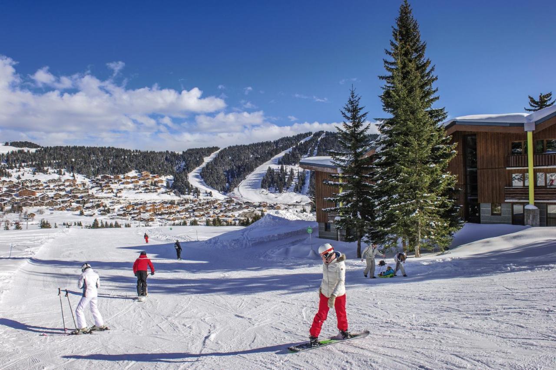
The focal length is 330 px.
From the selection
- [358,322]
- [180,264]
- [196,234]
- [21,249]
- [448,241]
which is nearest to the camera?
[358,322]

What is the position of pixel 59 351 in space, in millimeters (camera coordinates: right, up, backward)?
(-4214, -3208, -6359)

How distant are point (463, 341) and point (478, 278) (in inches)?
204

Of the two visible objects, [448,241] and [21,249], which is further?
[21,249]

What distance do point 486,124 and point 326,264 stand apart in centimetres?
2008

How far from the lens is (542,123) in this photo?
1852 centimetres

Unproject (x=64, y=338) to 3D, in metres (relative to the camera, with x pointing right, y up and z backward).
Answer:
(-4.58, -3.29, -7.07)

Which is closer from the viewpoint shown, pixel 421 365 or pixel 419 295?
pixel 421 365

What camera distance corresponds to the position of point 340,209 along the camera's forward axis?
61.7 feet

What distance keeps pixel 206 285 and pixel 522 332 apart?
10.3 m

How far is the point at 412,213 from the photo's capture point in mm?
15297

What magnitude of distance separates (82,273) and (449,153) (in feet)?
57.9

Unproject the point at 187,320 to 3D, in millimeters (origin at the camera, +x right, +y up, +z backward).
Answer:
(-2204, -3303, -8016)

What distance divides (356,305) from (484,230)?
1565 cm

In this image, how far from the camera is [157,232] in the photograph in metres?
44.2

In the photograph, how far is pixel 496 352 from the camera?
450 cm

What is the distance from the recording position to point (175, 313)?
8828 mm

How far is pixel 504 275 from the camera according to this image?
9.12 metres

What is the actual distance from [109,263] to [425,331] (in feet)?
70.6

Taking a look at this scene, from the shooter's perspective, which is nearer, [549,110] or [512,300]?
[512,300]

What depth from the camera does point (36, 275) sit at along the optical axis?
59.6 ft

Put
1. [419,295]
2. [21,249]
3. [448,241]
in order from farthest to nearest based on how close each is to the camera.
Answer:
[21,249], [448,241], [419,295]

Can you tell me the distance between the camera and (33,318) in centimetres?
909
